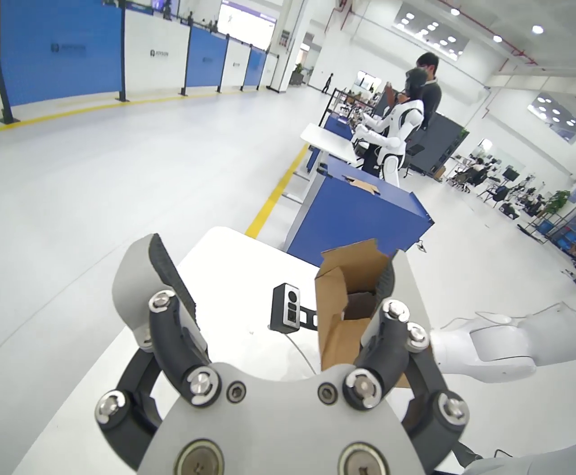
In this image, the depth of pixel (451, 41) is roughly 5.1 m.
Checking pixel (217, 315) against pixel (181, 250), the one with less depth is pixel (217, 315).
In this image, the depth of pixel (98, 92) is roughly 2.5 m.
